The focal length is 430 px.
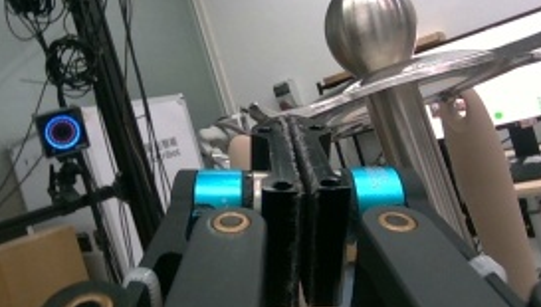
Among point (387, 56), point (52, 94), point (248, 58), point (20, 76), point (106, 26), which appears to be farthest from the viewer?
point (248, 58)

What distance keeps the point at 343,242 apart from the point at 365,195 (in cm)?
1.1

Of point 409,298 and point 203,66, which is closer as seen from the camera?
point 409,298

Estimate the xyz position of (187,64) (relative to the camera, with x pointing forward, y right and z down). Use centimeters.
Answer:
(336.9, -66.5, -71.1)

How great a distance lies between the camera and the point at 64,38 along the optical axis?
48.78 inches

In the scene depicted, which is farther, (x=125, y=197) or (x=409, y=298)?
(x=125, y=197)

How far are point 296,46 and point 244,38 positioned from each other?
472mm

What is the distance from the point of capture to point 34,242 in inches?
70.46

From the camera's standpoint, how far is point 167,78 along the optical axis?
3.192 metres

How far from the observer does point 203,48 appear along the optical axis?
3.548 m

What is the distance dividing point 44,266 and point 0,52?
149.3 cm

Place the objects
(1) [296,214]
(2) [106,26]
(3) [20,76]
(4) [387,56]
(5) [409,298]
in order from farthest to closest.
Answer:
(3) [20,76]
(2) [106,26]
(4) [387,56]
(1) [296,214]
(5) [409,298]

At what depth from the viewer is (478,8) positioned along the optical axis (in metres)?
2.530

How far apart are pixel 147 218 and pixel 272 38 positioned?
2.255 m

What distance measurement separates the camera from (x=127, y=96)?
1402mm

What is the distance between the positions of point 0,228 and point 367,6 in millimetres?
1210

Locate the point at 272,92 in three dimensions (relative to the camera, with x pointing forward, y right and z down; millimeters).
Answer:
(3399, 10, -488)

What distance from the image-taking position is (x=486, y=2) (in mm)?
2500

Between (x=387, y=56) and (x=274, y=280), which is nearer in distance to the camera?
(x=274, y=280)

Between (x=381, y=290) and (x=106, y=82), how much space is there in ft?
4.633

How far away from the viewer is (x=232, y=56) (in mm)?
3526

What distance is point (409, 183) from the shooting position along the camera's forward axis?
93 mm

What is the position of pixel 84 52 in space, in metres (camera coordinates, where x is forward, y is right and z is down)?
(1.274, -0.572, -0.311)
